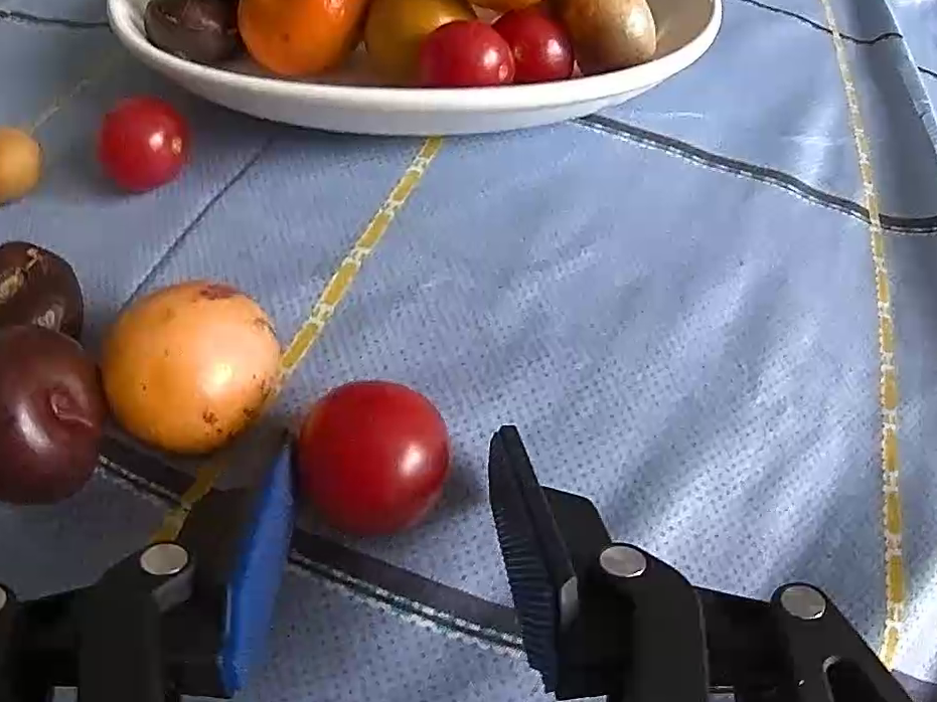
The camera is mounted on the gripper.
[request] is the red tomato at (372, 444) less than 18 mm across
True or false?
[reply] False
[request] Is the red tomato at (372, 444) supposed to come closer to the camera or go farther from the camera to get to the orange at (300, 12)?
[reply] Farther
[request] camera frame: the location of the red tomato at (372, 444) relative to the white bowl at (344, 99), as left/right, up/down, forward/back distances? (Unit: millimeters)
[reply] Right by 9 mm; down by 78 mm; back by 45 mm
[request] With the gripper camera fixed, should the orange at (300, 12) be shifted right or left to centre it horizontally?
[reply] Right
